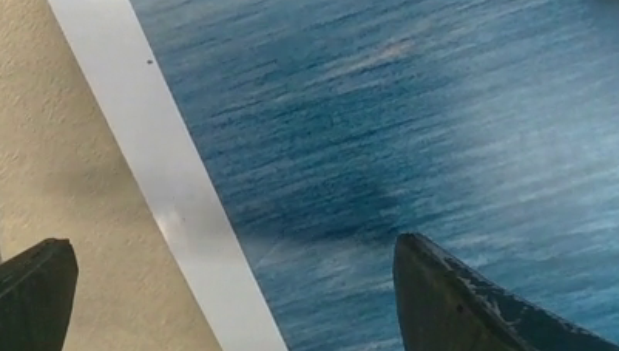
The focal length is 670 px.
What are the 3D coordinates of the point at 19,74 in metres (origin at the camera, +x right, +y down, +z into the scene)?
(-0.068, -0.023, 0.150)

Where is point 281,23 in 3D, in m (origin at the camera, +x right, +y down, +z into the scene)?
(-0.006, -0.032, 0.140)

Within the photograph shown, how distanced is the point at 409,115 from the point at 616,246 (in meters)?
0.059

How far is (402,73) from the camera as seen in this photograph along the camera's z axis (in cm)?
14.4

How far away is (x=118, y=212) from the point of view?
0.541 ft

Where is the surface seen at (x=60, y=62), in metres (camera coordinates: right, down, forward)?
(-0.057, -0.026, 0.148)

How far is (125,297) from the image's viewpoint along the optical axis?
0.578 ft

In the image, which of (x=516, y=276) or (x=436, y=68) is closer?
(x=436, y=68)

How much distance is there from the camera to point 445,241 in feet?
0.532

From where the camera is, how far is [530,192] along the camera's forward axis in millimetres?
155

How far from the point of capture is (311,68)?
0.145 metres

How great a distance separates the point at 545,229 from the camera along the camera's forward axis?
0.159 metres

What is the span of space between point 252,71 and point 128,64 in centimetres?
2.8

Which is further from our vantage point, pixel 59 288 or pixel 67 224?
pixel 67 224

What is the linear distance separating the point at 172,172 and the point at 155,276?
0.032 meters

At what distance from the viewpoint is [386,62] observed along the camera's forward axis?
143 mm

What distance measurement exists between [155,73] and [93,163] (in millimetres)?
30

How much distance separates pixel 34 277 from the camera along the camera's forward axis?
0.118 meters

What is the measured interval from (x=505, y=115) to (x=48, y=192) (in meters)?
0.111
